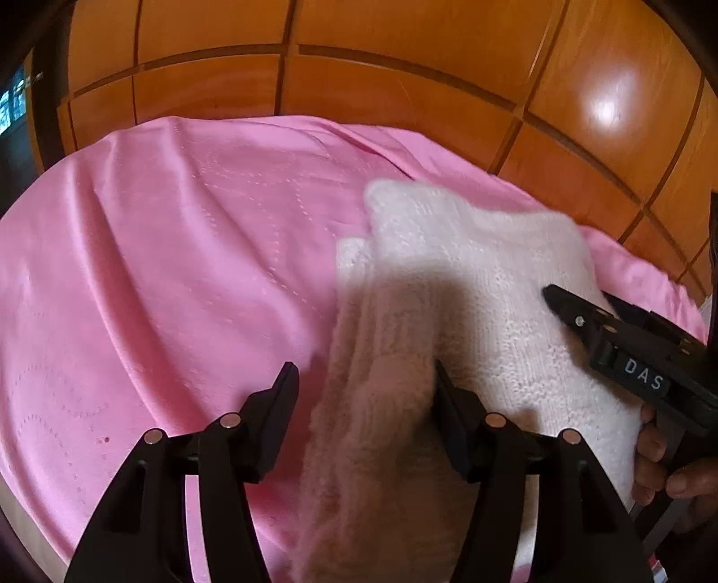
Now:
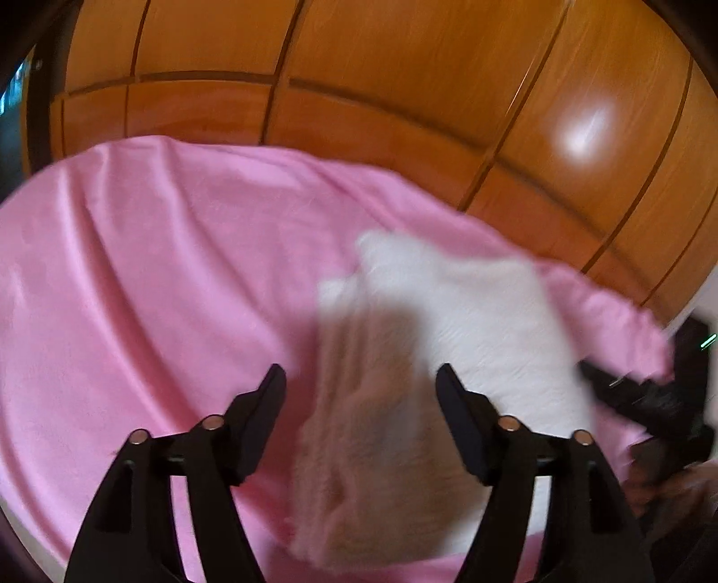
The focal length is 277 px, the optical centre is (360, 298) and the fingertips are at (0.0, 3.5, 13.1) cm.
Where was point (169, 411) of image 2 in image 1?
[163, 391]
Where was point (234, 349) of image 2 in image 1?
[240, 318]
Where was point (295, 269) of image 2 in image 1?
[311, 229]
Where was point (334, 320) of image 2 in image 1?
[351, 284]
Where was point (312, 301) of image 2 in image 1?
[330, 261]
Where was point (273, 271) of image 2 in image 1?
[288, 231]
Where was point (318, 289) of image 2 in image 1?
[338, 248]
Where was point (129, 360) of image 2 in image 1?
[124, 337]
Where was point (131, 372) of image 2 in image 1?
[126, 349]
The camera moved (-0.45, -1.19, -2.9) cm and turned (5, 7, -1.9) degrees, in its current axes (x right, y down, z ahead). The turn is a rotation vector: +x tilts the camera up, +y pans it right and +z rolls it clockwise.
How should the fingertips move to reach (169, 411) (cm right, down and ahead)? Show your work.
Match in image 1: (163, 391)
Lens distortion: significant, but it mostly cancels in the depth
Corrected for the turn = (163, 391) rotated by (-5, -7, 1.9) degrees = (94, 422)
Disparity in x = 94 - 169 = -75 px
Pixels from centre = 94 - 360 = -266 px
Depth = (focal length * move right - pixels from centre * move ahead) / disparity = (277 * (-0.45) - (-266) * (-2.9)) / (-75) = (-124.65 - 771.4) / (-75) = -896.05 / (-75) = 11.9 cm
Right of the camera ~ -10.8 cm
Down from the camera ~ 6.4 cm
From the fingertips = (right, down, depth) - fingertips = (-10.8, 6.4, 11.9) - (0.0, 3.5, 13.1) = (-10.8, 2.9, -1.2) cm
Would closing now pinch that exact spot? no
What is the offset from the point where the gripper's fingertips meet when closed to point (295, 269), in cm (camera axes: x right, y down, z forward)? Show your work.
Match in image 1: (311, 229)
Lens distortion: too large to triangulate
Depth ~ 23.7 cm
Right of the camera ~ -5.7 cm
Down from the camera ~ -2.6 cm
From the fingertips = (right, down, depth) - fingertips = (-5.7, -2.6, 23.7) - (0.0, 3.5, 13.1) = (-5.7, -6.1, 10.6) cm
Would closing now pinch that exact spot? no
